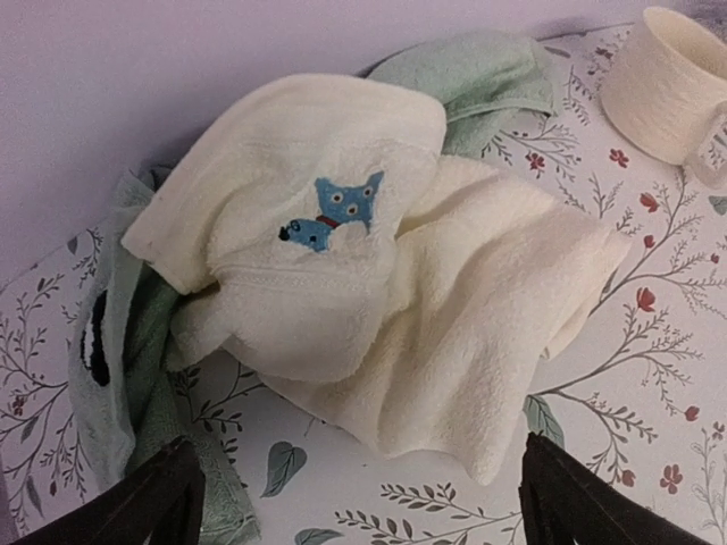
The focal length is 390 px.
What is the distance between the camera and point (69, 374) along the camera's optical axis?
0.569 feet

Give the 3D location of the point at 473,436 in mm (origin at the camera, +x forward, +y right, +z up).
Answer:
(150, 48, -72)

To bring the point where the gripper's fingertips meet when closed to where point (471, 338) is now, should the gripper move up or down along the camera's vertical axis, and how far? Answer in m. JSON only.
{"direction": "up", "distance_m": 0.021}

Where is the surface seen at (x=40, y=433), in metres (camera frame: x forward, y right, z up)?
(0.181, -0.214, -0.111)

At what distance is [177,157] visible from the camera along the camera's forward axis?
24.2cm

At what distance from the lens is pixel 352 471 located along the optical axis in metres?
0.17

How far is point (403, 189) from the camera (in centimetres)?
15.2

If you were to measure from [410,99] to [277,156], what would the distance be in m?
0.06

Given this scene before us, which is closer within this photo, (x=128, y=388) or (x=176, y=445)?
(x=176, y=445)

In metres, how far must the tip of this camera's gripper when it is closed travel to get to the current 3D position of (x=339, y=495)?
0.09

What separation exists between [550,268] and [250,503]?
182 millimetres

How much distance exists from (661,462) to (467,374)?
13.0 centimetres

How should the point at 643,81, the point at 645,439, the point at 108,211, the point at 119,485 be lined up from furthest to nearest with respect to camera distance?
1. the point at 108,211
2. the point at 643,81
3. the point at 645,439
4. the point at 119,485

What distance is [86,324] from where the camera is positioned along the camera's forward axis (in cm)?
17.0

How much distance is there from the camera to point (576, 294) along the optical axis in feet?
0.53

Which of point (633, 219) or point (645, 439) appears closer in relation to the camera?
point (645, 439)

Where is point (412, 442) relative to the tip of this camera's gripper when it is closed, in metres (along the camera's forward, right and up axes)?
(0.066, 0.023, -0.026)

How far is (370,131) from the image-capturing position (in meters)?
0.16

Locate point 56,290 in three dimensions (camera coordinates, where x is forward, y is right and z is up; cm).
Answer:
(22.6, -22.5, -1.7)

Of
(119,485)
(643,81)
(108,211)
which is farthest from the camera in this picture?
(108,211)

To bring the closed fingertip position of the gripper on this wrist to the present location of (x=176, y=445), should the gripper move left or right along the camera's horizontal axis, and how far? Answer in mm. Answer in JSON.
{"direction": "left", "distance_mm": 46}

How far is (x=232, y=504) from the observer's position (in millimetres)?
158

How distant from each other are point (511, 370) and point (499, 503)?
68 millimetres

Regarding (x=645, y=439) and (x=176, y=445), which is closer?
(x=176, y=445)

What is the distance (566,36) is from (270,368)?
381 mm

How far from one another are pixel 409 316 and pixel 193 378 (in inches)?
4.74

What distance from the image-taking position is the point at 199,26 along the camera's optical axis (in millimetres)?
174
